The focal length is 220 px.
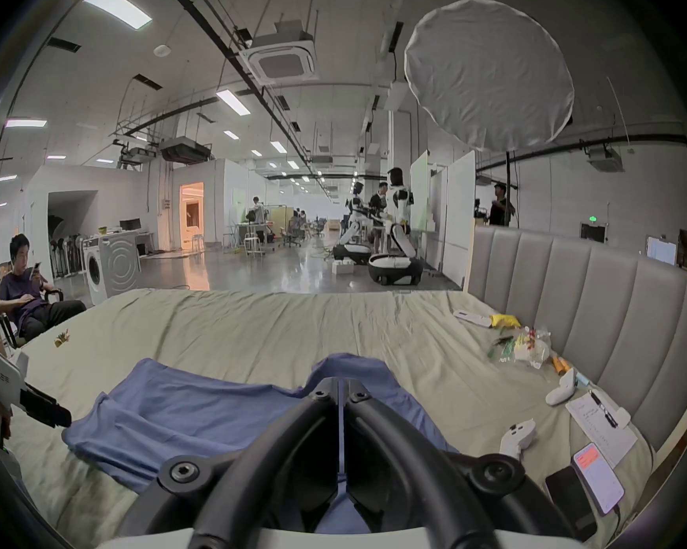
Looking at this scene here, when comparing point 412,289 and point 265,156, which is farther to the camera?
point 265,156

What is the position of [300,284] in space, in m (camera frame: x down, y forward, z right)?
(0.141, 3.021, -0.582)

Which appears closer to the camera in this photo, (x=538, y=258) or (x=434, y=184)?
(x=538, y=258)

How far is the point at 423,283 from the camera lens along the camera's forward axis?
2935 millimetres

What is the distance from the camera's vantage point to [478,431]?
27.6 centimetres

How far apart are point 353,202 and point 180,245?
5.971m

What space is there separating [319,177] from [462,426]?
24.546 feet

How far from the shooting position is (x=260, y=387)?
38.2 centimetres

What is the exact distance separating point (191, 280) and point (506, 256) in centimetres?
408.0

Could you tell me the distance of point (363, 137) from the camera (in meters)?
6.708

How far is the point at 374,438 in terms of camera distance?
0.205 feet

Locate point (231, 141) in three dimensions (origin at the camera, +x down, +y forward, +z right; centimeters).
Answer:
(-455.8, 614.8, -376.7)

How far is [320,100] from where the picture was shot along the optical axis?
5452 mm

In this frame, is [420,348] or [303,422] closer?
[303,422]

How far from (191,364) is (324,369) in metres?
0.336

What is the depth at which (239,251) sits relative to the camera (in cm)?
559.8

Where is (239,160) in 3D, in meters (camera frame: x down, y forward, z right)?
(-4.048, 6.707, -3.618)

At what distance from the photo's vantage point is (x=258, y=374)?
440 millimetres

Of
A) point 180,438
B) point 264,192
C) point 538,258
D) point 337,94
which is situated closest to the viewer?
point 180,438

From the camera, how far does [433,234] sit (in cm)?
376.5

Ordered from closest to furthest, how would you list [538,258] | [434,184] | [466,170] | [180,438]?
[180,438] → [538,258] → [466,170] → [434,184]

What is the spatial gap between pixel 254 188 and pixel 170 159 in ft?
10.168

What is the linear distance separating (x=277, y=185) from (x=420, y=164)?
5.048 metres
